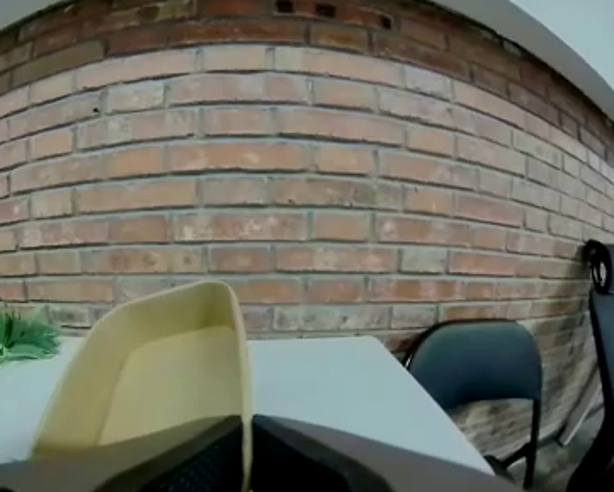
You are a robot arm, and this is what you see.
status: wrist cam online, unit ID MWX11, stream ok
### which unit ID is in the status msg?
MWX11

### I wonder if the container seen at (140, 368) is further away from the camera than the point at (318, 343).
No

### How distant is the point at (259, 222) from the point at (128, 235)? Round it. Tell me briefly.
Roughly 24cm.

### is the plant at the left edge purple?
No, it's green

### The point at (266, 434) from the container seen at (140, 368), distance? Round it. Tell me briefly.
I'd say 12cm.

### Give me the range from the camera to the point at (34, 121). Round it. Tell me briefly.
I'd say 31cm.

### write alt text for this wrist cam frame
A gripper holds a pale yellow tray over a white table, with a brick wall and a dark folding chair behind.

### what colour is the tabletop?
White

